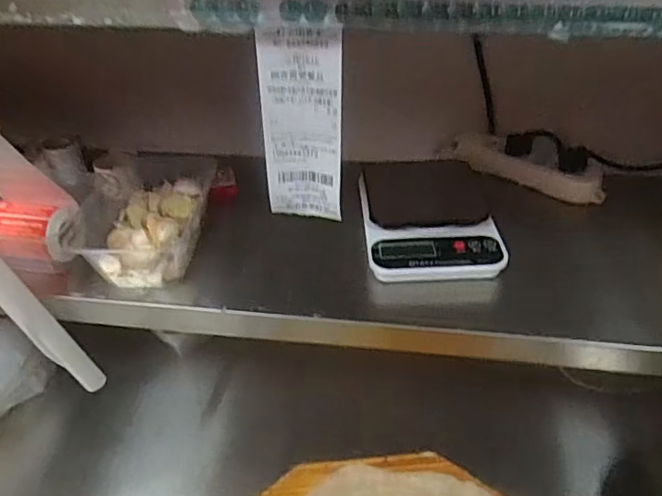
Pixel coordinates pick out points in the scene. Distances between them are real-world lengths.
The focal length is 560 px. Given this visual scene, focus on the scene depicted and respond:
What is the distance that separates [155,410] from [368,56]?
2.620 ft

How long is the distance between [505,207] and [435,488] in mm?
373

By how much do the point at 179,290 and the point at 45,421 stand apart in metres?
0.57

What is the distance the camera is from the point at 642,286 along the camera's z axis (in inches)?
23.76

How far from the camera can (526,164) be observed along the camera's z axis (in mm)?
718

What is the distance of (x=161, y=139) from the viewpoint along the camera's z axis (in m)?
0.74

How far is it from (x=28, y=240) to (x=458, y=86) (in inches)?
21.98

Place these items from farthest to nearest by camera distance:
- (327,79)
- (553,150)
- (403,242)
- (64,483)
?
(64,483)
(553,150)
(403,242)
(327,79)

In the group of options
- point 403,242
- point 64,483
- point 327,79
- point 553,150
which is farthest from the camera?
point 64,483

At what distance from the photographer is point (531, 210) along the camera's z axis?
0.70 meters

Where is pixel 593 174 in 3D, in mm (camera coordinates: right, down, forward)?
(322, -90, 691)

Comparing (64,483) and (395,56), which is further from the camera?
(64,483)

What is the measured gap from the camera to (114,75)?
71.6cm

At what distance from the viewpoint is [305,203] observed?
1.449 feet

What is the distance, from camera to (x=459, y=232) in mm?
605

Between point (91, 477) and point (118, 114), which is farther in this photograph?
point (91, 477)

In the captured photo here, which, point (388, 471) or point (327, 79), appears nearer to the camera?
point (327, 79)

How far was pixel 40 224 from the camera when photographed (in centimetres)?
59.5

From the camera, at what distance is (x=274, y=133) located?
40.8cm

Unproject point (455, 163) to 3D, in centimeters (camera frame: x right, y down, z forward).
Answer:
(15.5, -10.6, 70.2)

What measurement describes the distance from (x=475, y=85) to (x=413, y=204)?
18.6 centimetres

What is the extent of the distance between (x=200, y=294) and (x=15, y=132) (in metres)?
0.39

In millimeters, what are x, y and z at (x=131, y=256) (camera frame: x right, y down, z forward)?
(-205, 9, 575)
